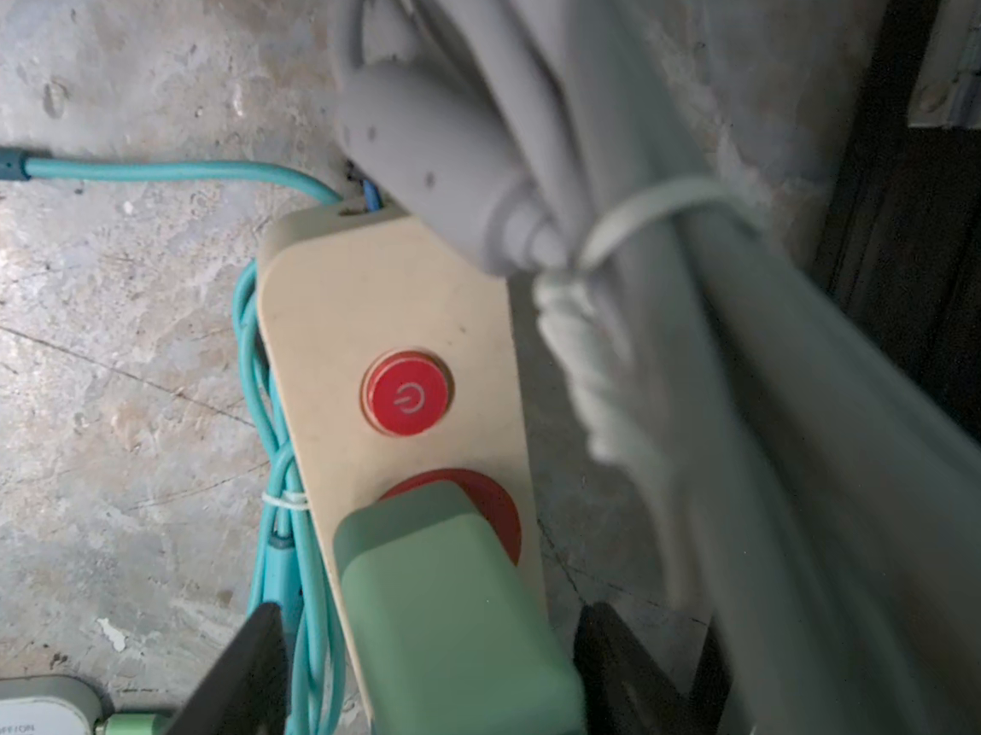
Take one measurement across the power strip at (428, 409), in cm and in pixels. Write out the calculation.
Actual size ≈ 4.5 cm
Endpoints: (290, 428), (520, 397)
Apparent size = √((520 - 290)² + (428 - 397)²) = 232 px
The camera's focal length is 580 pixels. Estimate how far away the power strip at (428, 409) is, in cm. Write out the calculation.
Depth = focal length × actual size / apparent size = 580 × 4.5 / 232 = 11.2 cm
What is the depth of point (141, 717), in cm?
16.7
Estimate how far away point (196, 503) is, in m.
0.154
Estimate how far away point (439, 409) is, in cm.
11.3
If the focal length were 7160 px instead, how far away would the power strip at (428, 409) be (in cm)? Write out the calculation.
Depth = focal length × actual size / apparent size = 7160 × 4.5 / 232 = 138.9 cm
